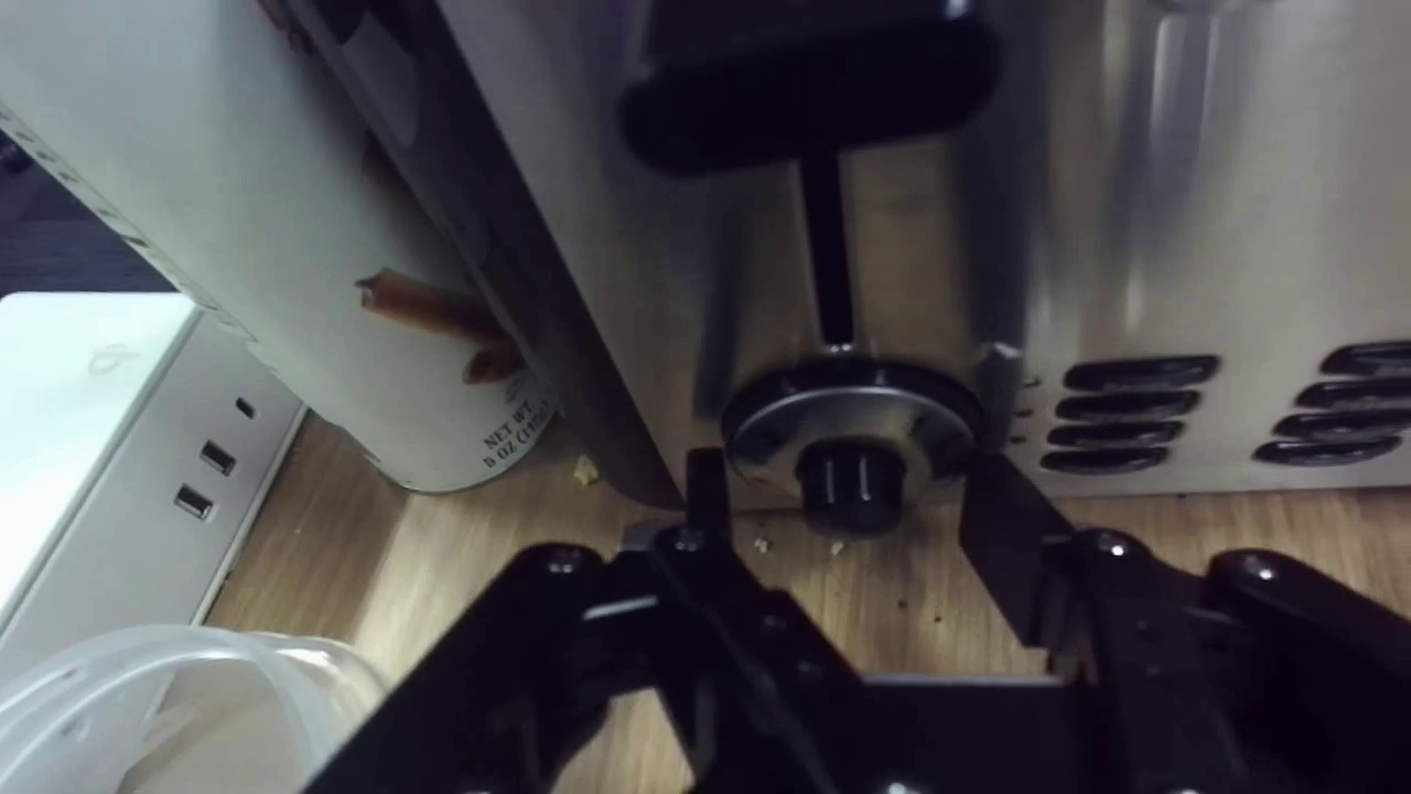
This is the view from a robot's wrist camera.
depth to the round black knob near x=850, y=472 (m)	0.151
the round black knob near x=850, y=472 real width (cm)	1.9
